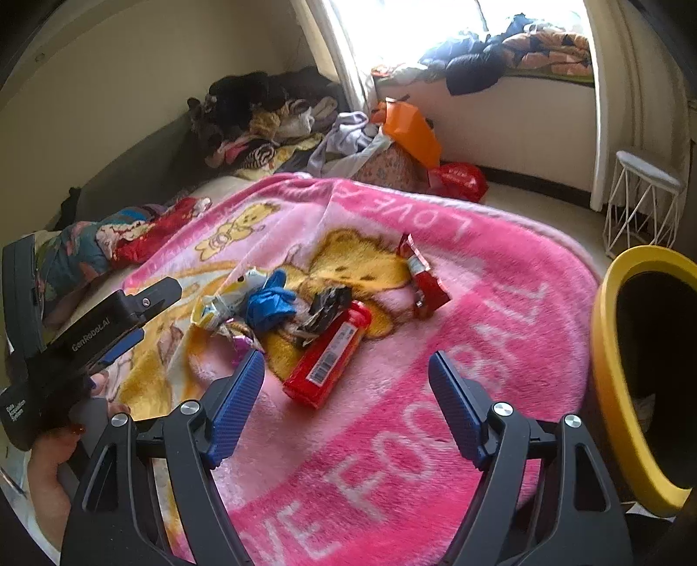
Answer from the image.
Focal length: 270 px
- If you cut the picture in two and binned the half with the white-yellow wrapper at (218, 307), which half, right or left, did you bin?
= left
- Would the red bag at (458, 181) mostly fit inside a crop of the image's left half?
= no
